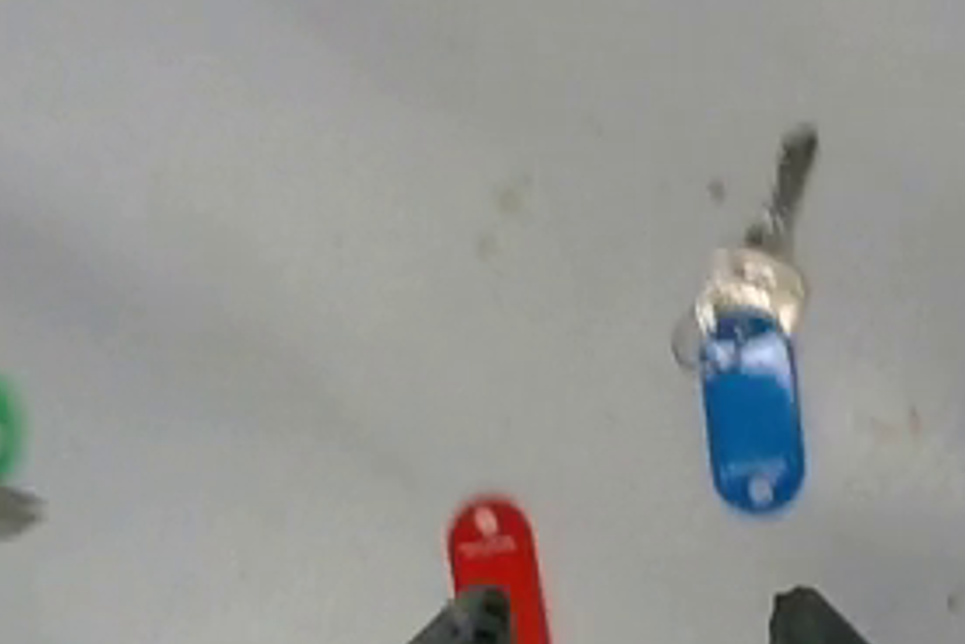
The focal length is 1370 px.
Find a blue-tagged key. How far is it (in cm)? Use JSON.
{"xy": [746, 313], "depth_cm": 32.4}
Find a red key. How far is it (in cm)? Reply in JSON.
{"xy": [491, 533], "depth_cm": 34.1}
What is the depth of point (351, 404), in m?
0.351
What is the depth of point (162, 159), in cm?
36.4
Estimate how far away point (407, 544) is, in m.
0.348
